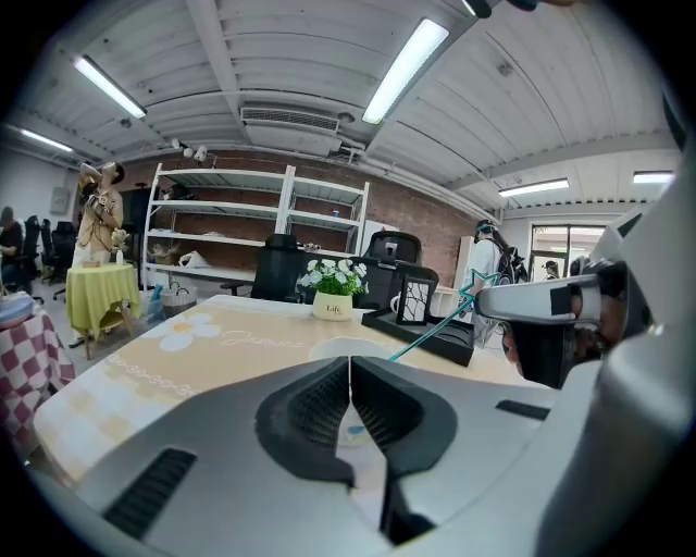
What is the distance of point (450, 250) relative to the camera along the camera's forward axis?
10.792 ft

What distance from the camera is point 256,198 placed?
214.6cm

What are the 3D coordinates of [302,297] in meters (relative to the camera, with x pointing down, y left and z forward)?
(0.159, 0.379, 1.339)

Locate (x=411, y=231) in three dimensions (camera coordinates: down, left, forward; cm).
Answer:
(-91.4, -121.8, 298.0)

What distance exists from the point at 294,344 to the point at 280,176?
6.762 feet

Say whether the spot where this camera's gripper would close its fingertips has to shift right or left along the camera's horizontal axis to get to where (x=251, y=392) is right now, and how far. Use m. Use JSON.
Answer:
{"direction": "left", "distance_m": 0.051}

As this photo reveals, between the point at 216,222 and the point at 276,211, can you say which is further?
the point at 216,222

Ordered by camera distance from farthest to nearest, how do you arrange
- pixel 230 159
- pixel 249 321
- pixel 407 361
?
pixel 230 159, pixel 249 321, pixel 407 361

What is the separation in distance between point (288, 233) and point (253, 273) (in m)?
0.75

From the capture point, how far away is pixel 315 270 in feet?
1.45

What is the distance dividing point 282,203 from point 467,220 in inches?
157.36

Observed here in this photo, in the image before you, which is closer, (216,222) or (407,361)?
(407,361)

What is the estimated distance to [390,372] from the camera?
82 mm

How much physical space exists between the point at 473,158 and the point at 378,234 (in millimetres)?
2630

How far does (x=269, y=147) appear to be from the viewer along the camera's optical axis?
1993 mm

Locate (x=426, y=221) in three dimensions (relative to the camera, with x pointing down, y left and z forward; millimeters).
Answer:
(-1156, -1584, 3034)

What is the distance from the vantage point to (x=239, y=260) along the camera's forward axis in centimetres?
209.6

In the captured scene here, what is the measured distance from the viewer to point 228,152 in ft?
6.27

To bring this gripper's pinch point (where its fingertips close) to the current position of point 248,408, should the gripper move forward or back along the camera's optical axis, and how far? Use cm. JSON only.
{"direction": "back", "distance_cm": 6.2}

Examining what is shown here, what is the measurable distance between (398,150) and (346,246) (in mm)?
1831

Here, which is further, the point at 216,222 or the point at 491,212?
the point at 491,212

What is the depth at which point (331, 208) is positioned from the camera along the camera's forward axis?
2.49m

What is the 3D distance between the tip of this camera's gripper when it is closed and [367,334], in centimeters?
31.7

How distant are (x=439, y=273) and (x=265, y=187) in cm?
362.5

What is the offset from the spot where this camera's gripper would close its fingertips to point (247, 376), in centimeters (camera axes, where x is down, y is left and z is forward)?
(8.8, 15.2, 8.3)

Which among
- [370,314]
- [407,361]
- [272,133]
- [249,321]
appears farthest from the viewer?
[272,133]

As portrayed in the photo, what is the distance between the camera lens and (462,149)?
177.5 cm
